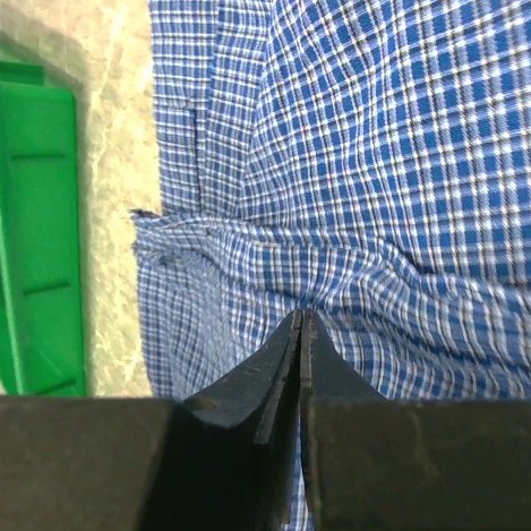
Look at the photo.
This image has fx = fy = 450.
| required lateral move for the blue checked shirt seen at (435, 172) | right |
| the green tray seen at (11, 119) depth value (millimeters) | 315 |
| the blue checked shirt seen at (435, 172) forward separation from fingertips along the gripper's pointing direction (millimeters) | 23 |
| the green tray seen at (11, 119) lateral position vs fingertips (millimeters; use signs: + is right) | -217 |
